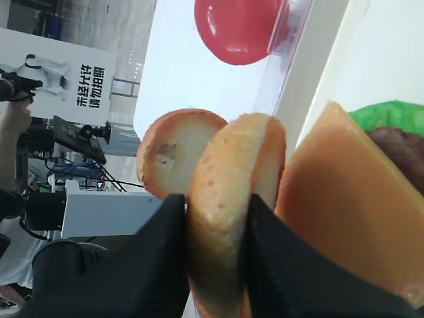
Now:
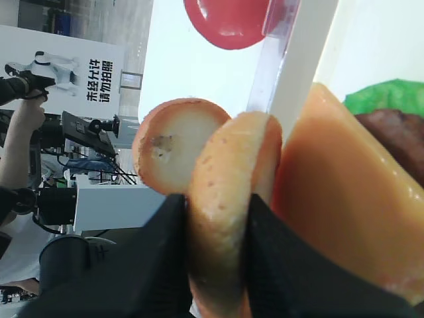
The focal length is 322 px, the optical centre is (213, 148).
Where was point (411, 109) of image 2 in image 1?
[408, 129]
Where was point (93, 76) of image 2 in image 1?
[84, 81]
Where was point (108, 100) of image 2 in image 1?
[98, 106]
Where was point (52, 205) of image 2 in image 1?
[40, 210]
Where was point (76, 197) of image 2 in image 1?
[65, 202]
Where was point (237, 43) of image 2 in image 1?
[242, 59]
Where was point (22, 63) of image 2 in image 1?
[12, 66]
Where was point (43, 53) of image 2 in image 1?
[34, 57]
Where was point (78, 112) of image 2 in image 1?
[67, 117]
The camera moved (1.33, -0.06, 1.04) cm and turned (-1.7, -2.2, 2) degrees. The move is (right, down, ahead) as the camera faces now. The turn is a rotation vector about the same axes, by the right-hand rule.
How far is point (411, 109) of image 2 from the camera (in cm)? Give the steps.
In image 1: (408, 129)
Lens distortion: small
With the camera's turn undone = (408, 129) rotated by (1.7, 2.2, -2) degrees = (425, 112)
Shift in x = 425 - 411 = 14 px
Pixels from centre = 425 - 213 = 212 px
Depth = (focal length × move right - pixels from centre × move ahead) / shift = (322 × 1.33 - 212 × 1.04) / 14 = (428.26 - 220.48) / 14 = 207.78 / 14 = 14.8 cm
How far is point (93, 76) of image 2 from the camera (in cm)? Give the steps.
In image 1: (84, 81)
Lens distortion: small
With the camera's turn undone = (84, 81) rotated by (1.7, 2.2, -2) degrees = (95, 76)
Shift in x = 95 - 93 = 2 px, too small to triangulate
Depth ≈ 244.6 cm
